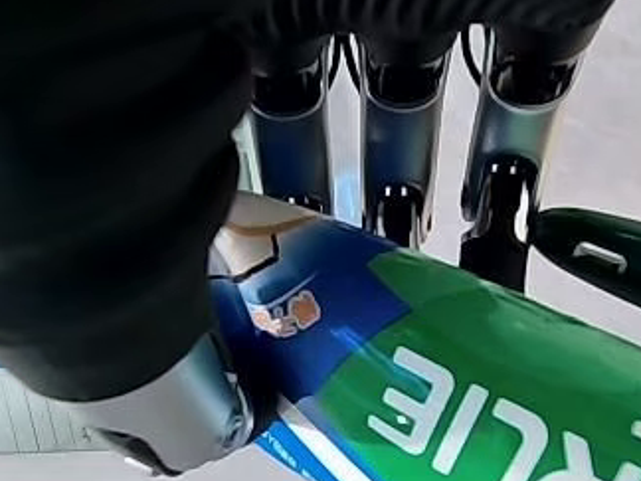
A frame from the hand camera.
> Do you think the surface at column 309, row 305 or the surface at column 133, row 319 is closer to the camera?
The surface at column 133, row 319.
> depth check: the surface at column 545, row 363 beyond the surface at column 390, row 163?
No.
> The surface at column 507, row 105 is how far from the camera?
Approximately 134 mm.
> What's the distance from my viewpoint to the surface at column 210, row 444?
Approximately 101 mm.
> distance camera the surface at column 541, row 384
Approximately 95 mm.
> I'd like to know the distance between the surface at column 545, row 363 and the surface at column 390, row 163.
Approximately 72 mm.
